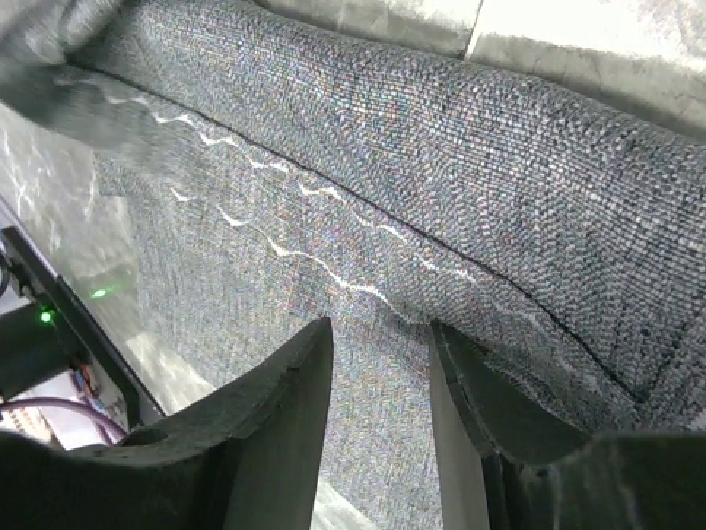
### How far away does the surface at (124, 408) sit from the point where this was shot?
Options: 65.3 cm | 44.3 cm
44.3 cm

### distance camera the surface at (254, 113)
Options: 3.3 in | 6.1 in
6.1 in

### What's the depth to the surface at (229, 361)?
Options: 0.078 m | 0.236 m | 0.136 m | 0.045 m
0.236 m

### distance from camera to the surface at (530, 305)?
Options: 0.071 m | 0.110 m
0.110 m

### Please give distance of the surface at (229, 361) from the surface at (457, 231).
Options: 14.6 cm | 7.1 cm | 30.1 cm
14.6 cm

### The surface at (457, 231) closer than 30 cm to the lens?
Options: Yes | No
Yes

